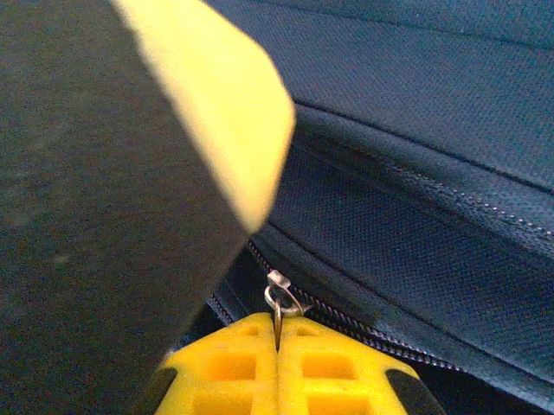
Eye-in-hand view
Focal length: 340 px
Operator: Would you say pixel <267, 252> is behind pixel <426, 296>, depth-wise, from the camera's view?
Robot: Yep
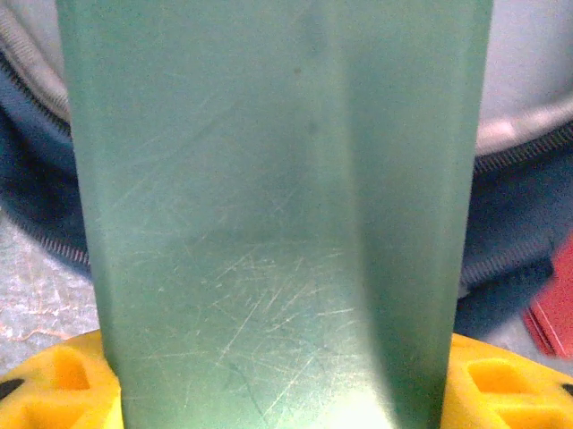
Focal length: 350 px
Operator: Would you say pixel <315, 358> is behind pixel <531, 30>, depth-wise, from the camera's view?
Robot: Nope
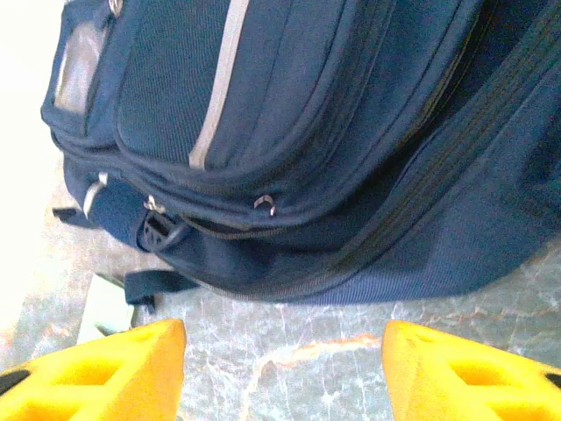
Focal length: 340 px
Operator: Would you say pixel <127, 306> is behind pixel <97, 360>, depth-wise, from the camera's view?
Robot: Yep
